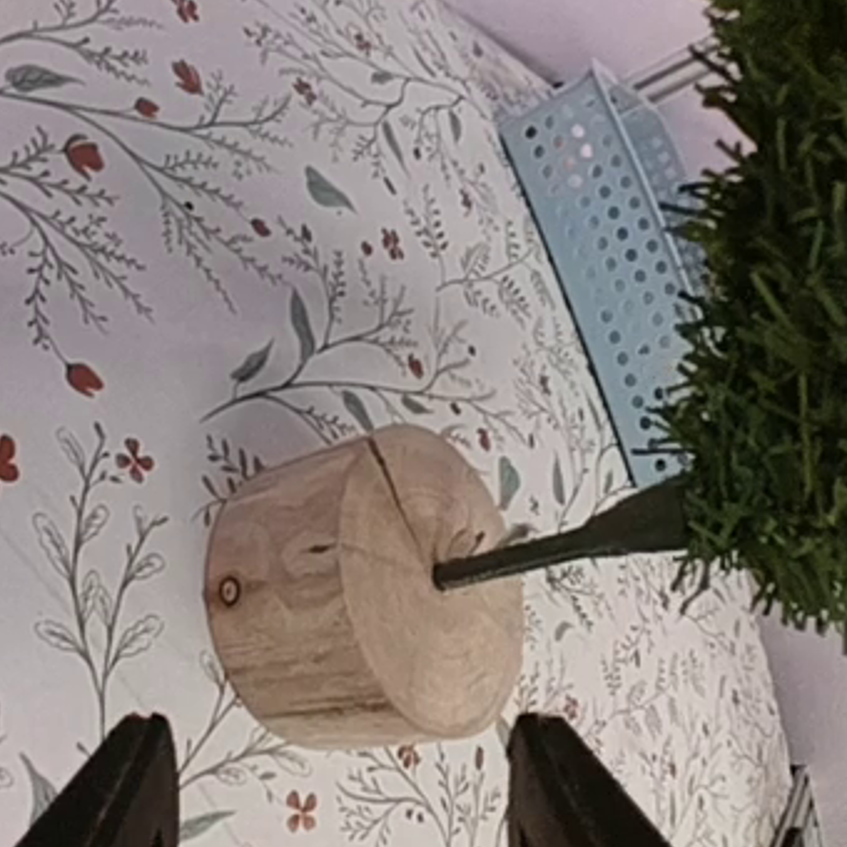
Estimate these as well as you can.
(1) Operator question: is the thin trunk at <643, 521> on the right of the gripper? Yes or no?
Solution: yes
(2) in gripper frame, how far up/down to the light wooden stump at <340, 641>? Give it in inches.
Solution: down by 2.7 in
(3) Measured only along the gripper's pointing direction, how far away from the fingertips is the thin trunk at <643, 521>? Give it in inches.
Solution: 3.6 in
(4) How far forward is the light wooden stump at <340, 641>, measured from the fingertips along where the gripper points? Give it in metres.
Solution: 0.085 m
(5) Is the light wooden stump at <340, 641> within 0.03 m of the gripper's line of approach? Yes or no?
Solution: no
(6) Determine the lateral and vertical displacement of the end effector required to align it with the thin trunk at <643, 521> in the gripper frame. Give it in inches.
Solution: right by 2.9 in; down by 1.5 in
